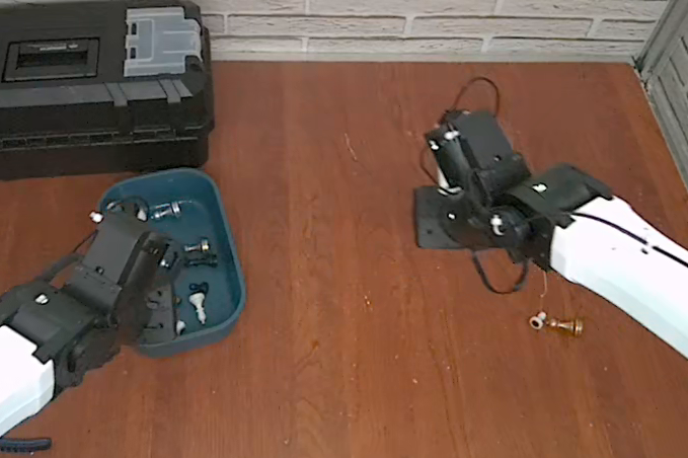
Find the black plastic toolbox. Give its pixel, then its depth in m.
(44, 88), 0.948 m
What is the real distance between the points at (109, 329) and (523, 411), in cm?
53.8
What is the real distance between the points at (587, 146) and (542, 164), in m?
0.084
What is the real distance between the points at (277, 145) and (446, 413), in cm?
44.8
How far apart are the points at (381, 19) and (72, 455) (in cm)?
78.6
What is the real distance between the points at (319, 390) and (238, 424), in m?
0.105
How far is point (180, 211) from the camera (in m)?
1.020
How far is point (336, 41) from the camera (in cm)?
124.6
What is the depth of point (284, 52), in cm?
126.1
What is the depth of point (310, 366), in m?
0.904
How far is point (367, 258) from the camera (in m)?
0.995
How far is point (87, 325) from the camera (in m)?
0.567
